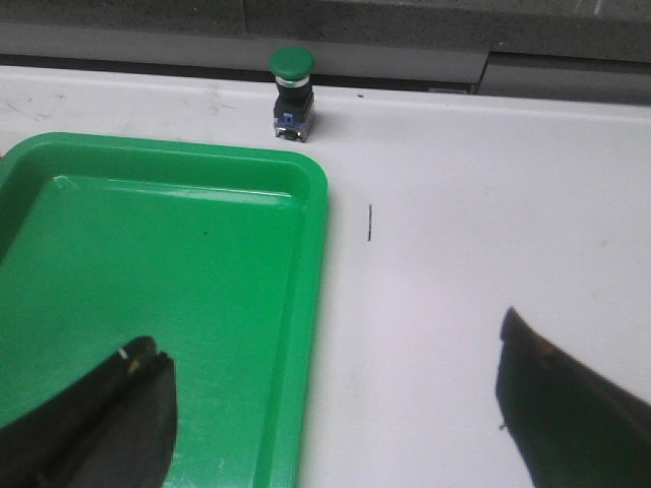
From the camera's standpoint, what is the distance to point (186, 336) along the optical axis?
345 mm

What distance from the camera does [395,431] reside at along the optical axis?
1.029ft

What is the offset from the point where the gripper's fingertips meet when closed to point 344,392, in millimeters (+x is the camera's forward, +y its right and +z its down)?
(210, 11, 73)

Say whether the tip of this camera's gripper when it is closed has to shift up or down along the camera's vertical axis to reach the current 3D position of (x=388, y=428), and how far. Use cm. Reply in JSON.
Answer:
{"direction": "down", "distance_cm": 9.1}

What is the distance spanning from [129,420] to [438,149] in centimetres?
40.5

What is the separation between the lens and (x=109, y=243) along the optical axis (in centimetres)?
38.7

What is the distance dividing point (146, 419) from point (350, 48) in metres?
0.435

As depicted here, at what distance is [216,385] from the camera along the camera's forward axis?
12.82 inches

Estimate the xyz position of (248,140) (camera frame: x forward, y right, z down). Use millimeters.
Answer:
(458, -67, -84)

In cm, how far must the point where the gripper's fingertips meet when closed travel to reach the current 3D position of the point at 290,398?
19.2

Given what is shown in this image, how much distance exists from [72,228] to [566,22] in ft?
1.423

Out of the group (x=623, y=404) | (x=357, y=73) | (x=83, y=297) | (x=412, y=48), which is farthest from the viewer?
(x=357, y=73)

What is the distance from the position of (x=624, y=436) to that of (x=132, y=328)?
0.328m

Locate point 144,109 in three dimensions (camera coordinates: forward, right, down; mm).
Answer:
(479, -169, -117)

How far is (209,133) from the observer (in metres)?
0.461

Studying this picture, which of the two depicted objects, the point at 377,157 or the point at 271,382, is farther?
the point at 377,157

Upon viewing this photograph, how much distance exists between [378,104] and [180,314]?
0.912ft

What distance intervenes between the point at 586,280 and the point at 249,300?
253mm

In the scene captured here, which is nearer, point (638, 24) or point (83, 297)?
point (83, 297)

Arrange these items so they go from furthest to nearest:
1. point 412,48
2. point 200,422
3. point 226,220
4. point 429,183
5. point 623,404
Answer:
point 412,48 → point 429,183 → point 226,220 → point 200,422 → point 623,404

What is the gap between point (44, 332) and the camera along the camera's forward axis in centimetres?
34.4

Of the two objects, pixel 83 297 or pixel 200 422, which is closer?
pixel 200 422

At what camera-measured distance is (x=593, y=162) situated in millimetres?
452

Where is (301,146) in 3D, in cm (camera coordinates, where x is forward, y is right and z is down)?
(45.5, -1.9, -7.8)

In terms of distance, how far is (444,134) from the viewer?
1.537 feet

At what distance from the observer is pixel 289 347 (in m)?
0.314

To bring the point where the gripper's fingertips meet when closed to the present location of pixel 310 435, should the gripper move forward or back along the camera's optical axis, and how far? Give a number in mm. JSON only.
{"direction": "forward", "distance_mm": 194}
